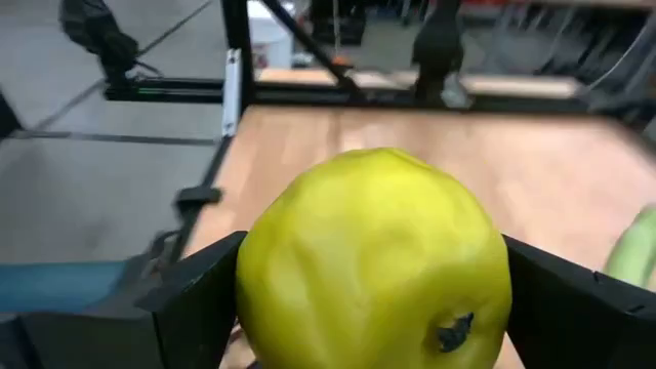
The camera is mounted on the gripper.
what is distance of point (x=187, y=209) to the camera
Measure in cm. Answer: 42.3
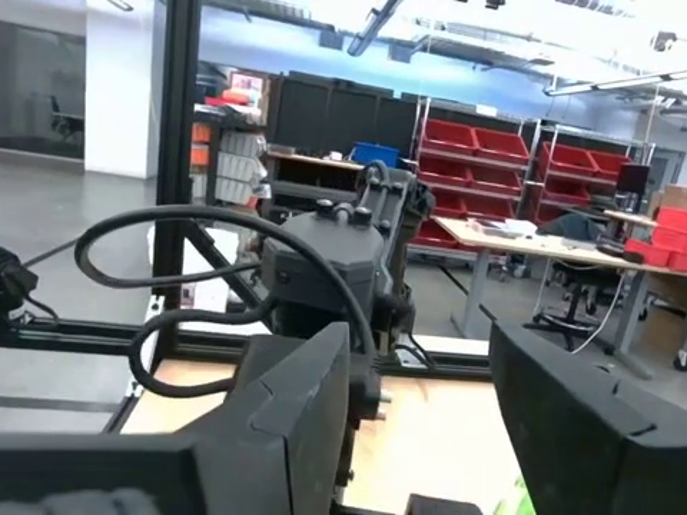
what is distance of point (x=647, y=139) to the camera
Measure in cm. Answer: 474.0
